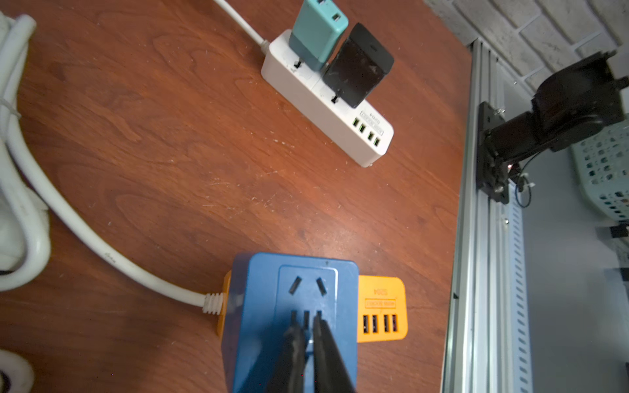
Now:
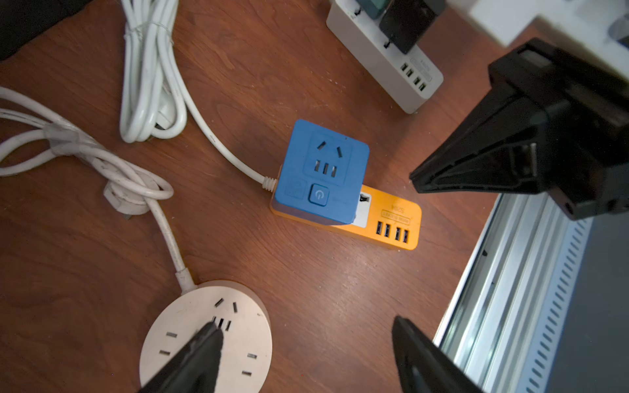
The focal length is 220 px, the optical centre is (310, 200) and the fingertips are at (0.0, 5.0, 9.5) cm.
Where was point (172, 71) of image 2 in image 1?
[14, 170]
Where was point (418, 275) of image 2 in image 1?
[408, 352]
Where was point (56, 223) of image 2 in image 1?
out of view
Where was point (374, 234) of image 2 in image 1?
[363, 334]
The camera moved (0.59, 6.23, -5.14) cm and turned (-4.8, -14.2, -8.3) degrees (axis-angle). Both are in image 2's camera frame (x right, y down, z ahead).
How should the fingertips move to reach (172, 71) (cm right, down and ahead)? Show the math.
Match in image 1: (14, 170)
Lens distortion: small, but non-square pixels can throw off triangulation
Depth ≈ 19.6 cm
Right of the camera ≈ -12.3 cm
Down from the camera ≈ -10.8 cm
From the fingertips = (right, down, depth) − fingertips = (-12.3, -10.8, 19.6) − (0.0, 5.0, 9.5) = (-12.3, -15.8, 10.1) cm
Would the fingertips close on that exact spot? no
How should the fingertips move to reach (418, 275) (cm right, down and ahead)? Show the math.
Match in image 1: (408, 352)
Lens distortion: small
Without the rotation = (408, 352) rotated by (4.8, 14.2, 8.3) degrees = (449, 362)
Parallax in y = 362 − 275 = 87 px
Pixels from centre = 362 − 200 = 162 px
Depth = (focal length × move down − pixels from centre × move ahead) / parallax = (220 × 6.23 − 162 × (-5.14)) / 87 = (1370.6 − (-832.68)) / 87 = 2203.28 / 87 = 25.3 cm
Right of the camera ≈ 12.5 cm
Down from the camera ≈ 8.0 cm
From the fingertips = (right, down, depth) − fingertips = (12.5, 8.0, 25.3) − (0.0, 5.0, 9.5) = (12.5, 3.0, 15.8) cm
Would the fingertips close on that exact spot? no
